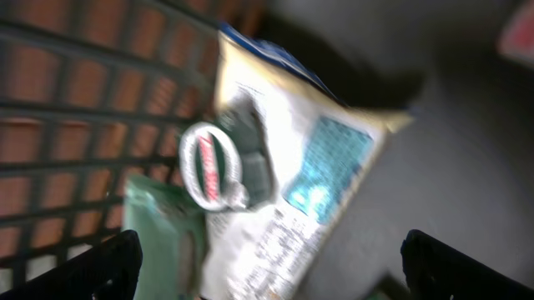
Prompt: Look at the cream packet seen at [321, 167]: is the small round tin seen at [210, 165] to its left or its right in the photo?
Response: Left.

Prompt: Compared with the cream packet seen at [321, 167], is the green packet seen at [163, 229] on the right or the left in the picture?
Response: Left.

Prompt: If you start at the cream packet seen at [321, 167] and move toward the green packet seen at [163, 229] in the picture, do you go down or up?
Response: Down.

